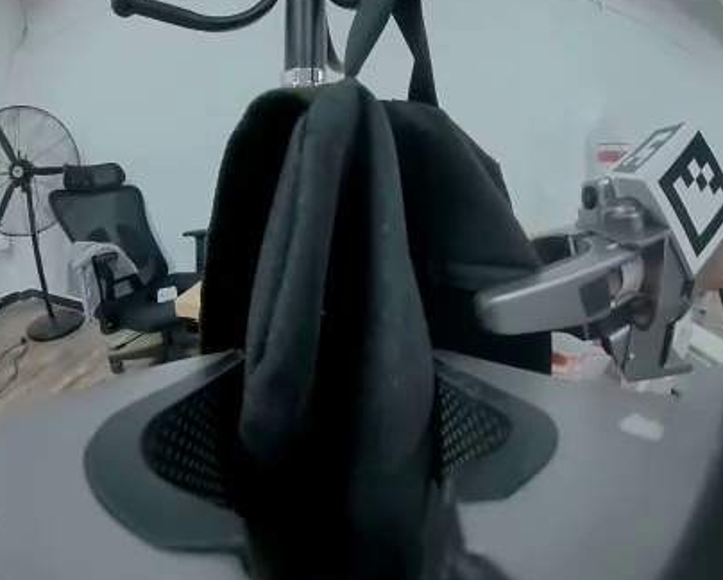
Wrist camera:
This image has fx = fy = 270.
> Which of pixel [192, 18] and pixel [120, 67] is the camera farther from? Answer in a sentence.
The more distant is pixel [120, 67].
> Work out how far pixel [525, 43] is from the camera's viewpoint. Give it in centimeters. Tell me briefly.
Somewhere near 93.2 cm.
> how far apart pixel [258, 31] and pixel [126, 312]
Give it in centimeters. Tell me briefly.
~138.5 cm
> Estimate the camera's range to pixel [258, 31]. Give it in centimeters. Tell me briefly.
Close to 84.0 cm.
